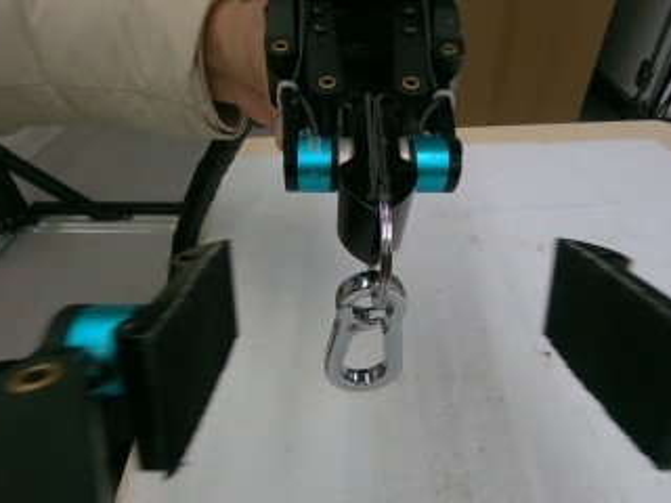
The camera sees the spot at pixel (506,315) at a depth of 0.329 m.
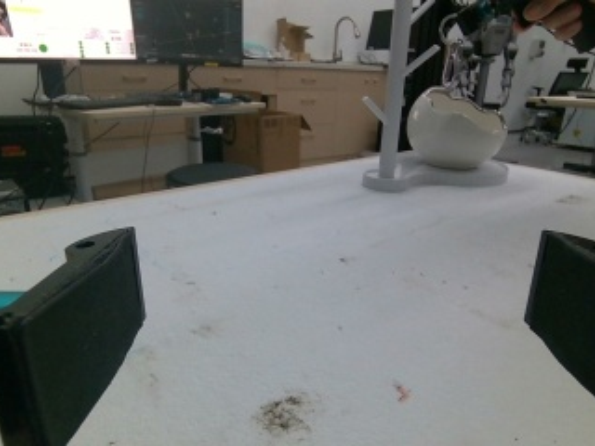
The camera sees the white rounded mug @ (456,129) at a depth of 0.527 m.
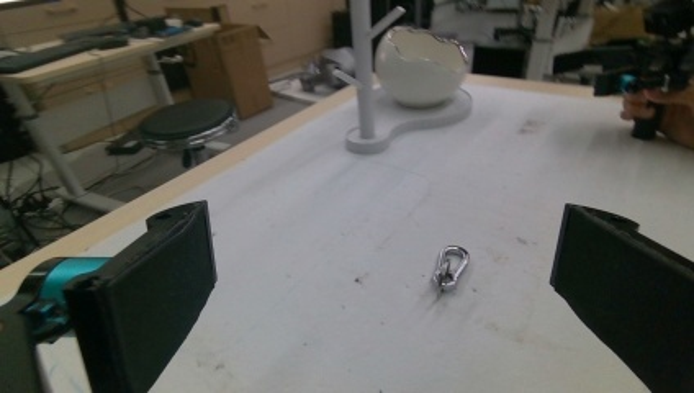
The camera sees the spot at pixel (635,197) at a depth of 0.341 m.
